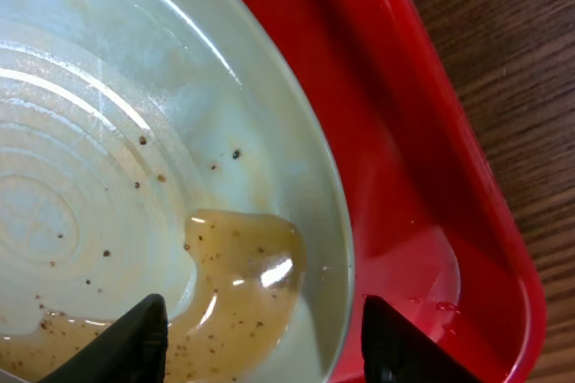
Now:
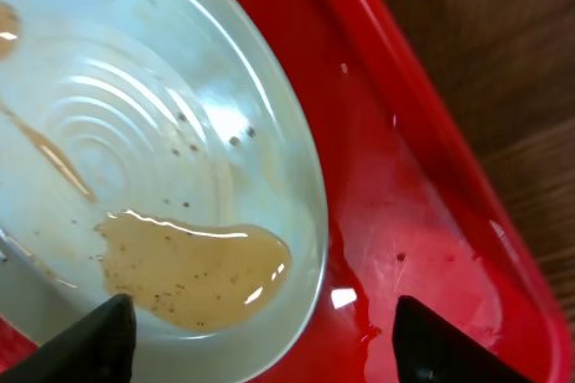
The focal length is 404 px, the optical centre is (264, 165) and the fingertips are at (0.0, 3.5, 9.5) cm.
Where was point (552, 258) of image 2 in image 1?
[519, 215]
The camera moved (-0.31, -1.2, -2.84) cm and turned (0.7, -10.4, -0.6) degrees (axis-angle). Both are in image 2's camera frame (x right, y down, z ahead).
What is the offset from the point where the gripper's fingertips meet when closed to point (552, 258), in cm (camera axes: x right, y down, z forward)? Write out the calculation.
Match in image 1: (519, 215)
Lens distortion: small
Without the rotation = (519, 215) rotated by (-0.7, 10.4, 0.6) degrees = (636, 231)
Shift in x = 636 - 552 = 84 px
Pixels from centre = 636 - 264 = 372 px
Depth = (focal length * move right - pixels from centre * move ahead) / shift = (404 * (-0.31) - 372 * (-2.84)) / 84 = (-125.24 - (-1056.48)) / 84 = 931.24 / 84 = 11.1 cm
Right of the camera = (x - centre x) * depth / focal length = (552 - 264) * 11.1 / 404 = 7.9 cm
Down from the camera = (y - centre y) * depth / focal length = (258 - 165) * 11.1 / 404 = 2.6 cm
Offset = (right, down, depth) - fingertips = (7.9, 2.6, 11.1) - (0.0, 3.5, 9.5) = (7.9, -0.9, 1.6) cm
Is that point where the fingertips would close? no
